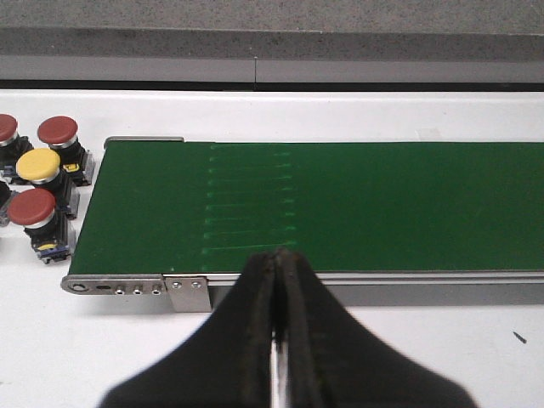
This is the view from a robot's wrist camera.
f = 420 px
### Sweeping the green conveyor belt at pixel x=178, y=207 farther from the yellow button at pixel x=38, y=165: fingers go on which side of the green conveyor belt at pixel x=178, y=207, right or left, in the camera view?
left

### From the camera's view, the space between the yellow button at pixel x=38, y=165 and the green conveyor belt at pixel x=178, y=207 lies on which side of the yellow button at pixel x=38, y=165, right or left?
right

